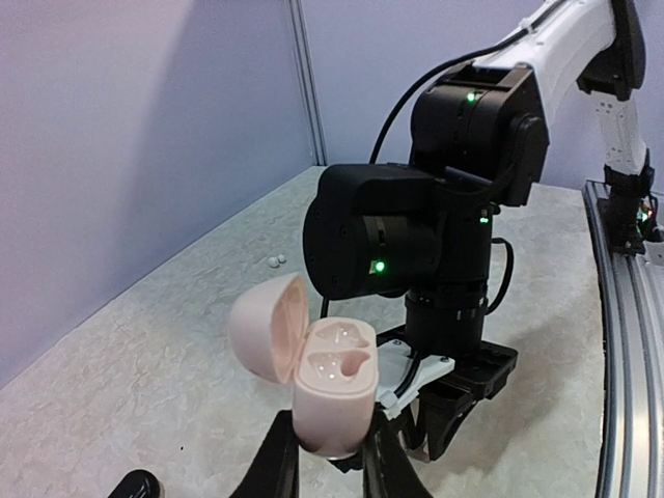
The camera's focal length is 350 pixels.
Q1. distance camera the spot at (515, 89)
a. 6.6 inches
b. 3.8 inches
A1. a

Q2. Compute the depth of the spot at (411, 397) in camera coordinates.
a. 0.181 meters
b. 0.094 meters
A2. a

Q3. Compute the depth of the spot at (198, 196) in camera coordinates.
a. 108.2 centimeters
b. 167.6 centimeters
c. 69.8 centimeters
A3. c

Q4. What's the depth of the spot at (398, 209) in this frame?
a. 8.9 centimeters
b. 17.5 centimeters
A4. b

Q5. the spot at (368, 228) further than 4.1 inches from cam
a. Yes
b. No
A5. a

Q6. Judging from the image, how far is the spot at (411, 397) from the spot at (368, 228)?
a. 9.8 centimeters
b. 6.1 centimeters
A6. a

